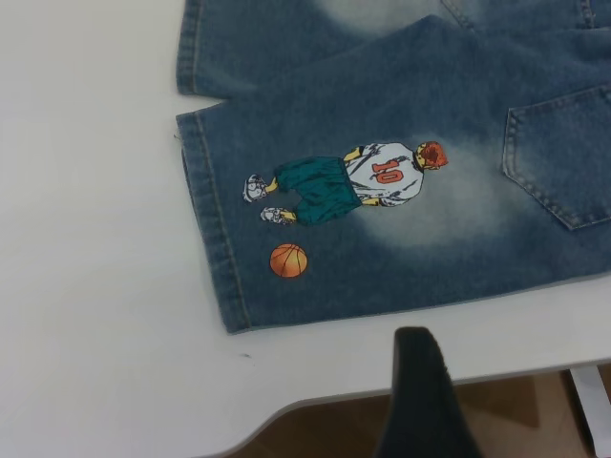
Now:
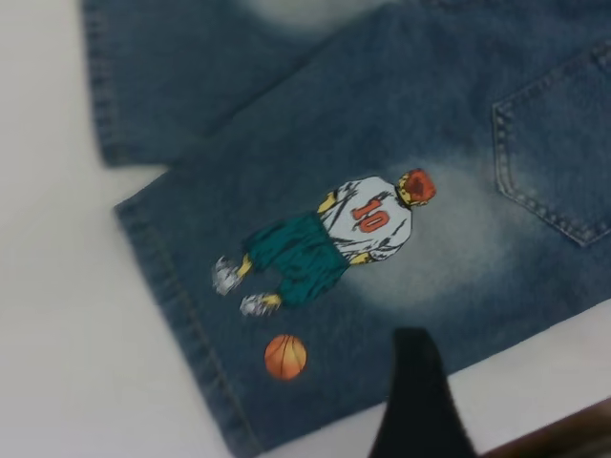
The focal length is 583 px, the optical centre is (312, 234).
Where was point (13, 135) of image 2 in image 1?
[116, 58]
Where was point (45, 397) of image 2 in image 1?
[88, 234]
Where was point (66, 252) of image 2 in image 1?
[133, 140]
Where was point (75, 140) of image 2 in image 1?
[161, 70]
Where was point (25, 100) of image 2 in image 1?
[131, 38]
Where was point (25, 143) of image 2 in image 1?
[123, 65]
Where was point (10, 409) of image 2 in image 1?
[57, 237]
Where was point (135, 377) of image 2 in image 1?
[163, 235]
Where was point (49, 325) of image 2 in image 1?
[106, 186]
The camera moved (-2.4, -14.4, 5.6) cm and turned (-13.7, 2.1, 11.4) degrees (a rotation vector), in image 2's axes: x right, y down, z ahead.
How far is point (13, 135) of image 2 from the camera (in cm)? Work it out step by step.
Match in image 1: (116, 58)
Lens distortion: small
Without the rotation = (116, 58) rotated by (13.7, -2.1, -11.4) degrees = (21, -60)
Disparity in y = -60 - 135 = -195 px
Pixels from centre = -60 - 234 = -294 px
Depth = (focal length × move down - pixels from centre × move ahead) / disparity = (583 × (-14.4) - (-294) × 5.6) / (-195) = (-8395.2 - (-1646.4)) / (-195) = -6748.8 / (-195) = 34.6 cm
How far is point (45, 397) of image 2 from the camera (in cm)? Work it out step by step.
Match in image 1: (88, 234)
Lens distortion: small
Without the rotation = (88, 234) rotated by (13.7, -2.1, -11.4) degrees = (49, 141)
Disparity in y = 141 - 397 = -256 px
Pixels from centre = 141 - 234 = -93 px
Depth = (focal length × move down - pixels from centre × move ahead) / disparity = (583 × (-14.4) - (-93) × 5.6) / (-256) = (-8395.2 - (-520.8)) / (-256) = -7874.4 / (-256) = 30.8 cm
